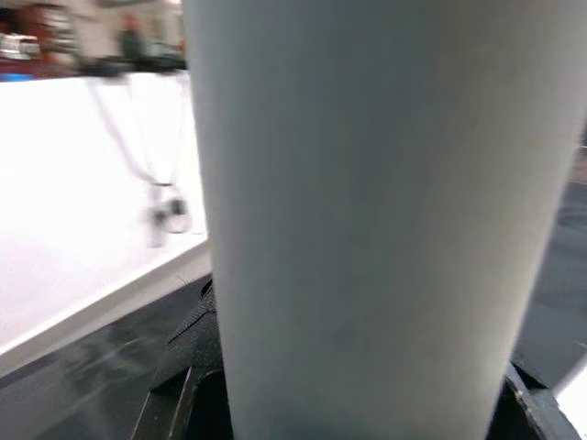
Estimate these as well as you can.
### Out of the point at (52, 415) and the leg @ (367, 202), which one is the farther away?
The point at (52, 415) is farther.

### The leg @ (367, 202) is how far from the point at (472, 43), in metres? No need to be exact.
It's about 0.02 metres.

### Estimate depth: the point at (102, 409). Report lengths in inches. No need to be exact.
Around 11 inches.

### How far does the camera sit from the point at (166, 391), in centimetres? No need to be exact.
6 centimetres.

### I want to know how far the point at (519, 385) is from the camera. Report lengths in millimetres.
Maybe 65 millimetres.

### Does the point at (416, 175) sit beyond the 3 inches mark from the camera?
No

